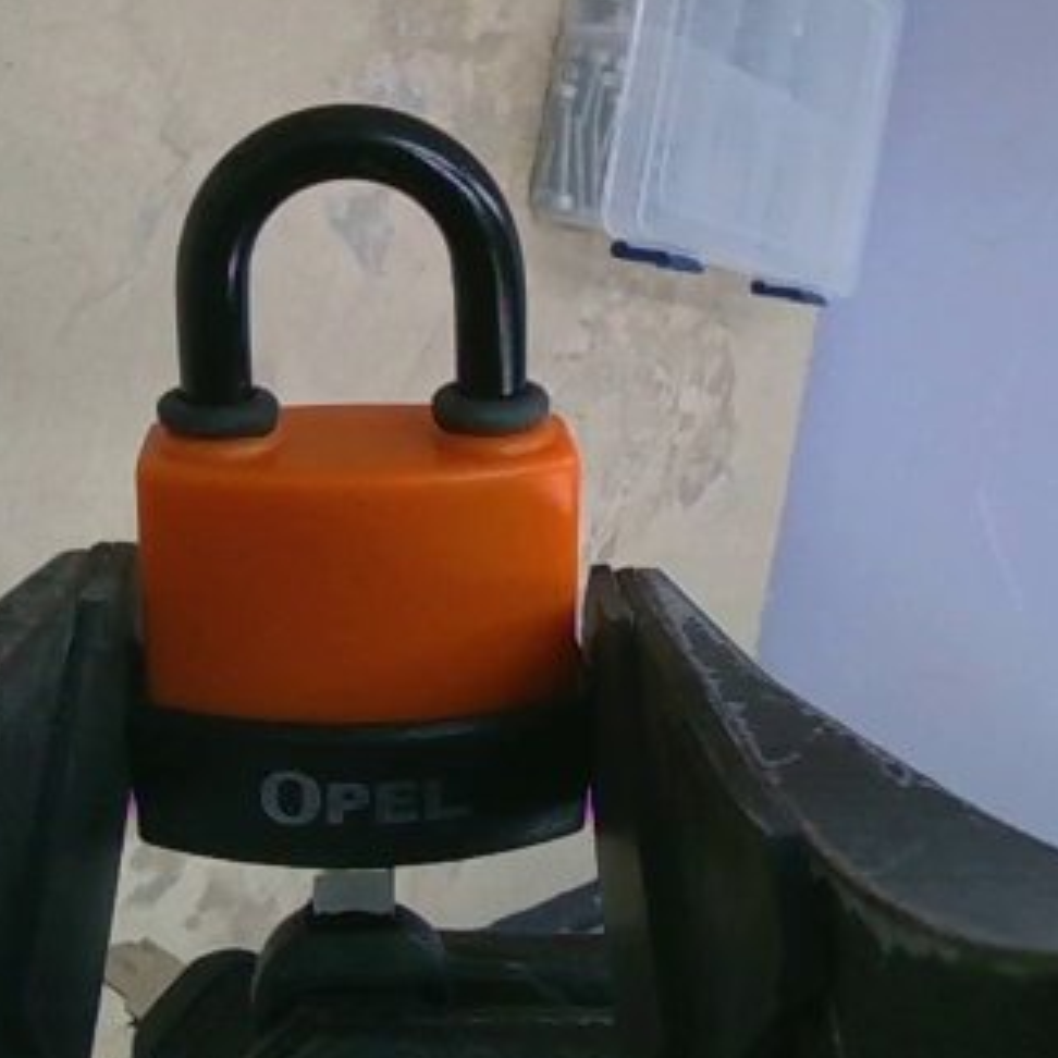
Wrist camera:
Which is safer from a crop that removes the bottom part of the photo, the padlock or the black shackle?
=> The black shackle.
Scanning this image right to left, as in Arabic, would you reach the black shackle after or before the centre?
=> After.
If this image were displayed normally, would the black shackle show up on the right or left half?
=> Left.
